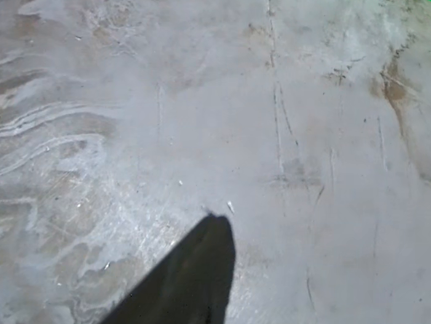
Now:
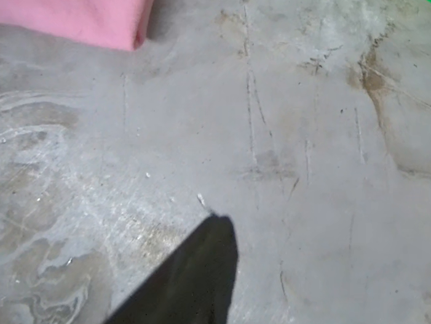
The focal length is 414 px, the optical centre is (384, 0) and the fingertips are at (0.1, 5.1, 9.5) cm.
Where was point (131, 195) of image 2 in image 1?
[164, 202]
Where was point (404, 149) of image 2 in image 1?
[426, 158]
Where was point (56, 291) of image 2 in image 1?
[95, 294]
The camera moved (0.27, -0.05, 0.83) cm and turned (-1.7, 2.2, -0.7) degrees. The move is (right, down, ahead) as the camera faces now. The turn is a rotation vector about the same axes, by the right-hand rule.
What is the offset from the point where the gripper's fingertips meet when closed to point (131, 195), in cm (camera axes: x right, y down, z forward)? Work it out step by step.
Same point in image 1: (164, 202)
Lens distortion: small
Corrected for the turn = (164, 202) rotated by (1.7, -2.2, 0.7) degrees = (144, 188)
Disparity in x = 144 - 131 = 13 px
Pixels from centre = 144 - 384 = -240 px
Depth = (focal length × move right - pixels from centre × move ahead) / disparity = (414 × 0.27 - (-240) × 0.83) / 13 = (111.78 - (-199.2)) / 13 = 310.98 / 13 = 23.9 cm
Right of the camera ≈ -14.6 cm
Down from the camera ≈ 10.5 cm
From the fingertips = (right, down, depth) - fingertips = (-14.6, 10.5, 23.9) - (0.1, 5.1, 9.5) = (-14.7, 5.4, 14.4) cm
Between the fingers? no
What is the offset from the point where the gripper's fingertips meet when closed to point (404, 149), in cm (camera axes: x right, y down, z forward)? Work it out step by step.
Same point in image 1: (426, 158)
Lens distortion: small
Corrected for the turn = (426, 158) rotated by (1.7, -2.2, 0.7) degrees = (408, 144)
Disparity in y = 144 - 149 = -5 px, too small to triangulate
Depth by eye ≈ 25.4 cm
Right of the camera ≈ 1.3 cm
Down from the camera ≈ 8.5 cm
From the fingertips = (right, down, depth) - fingertips = (1.3, 8.5, 25.4) - (0.1, 5.1, 9.5) = (1.2, 3.4, 15.9) cm
Between the fingers? no
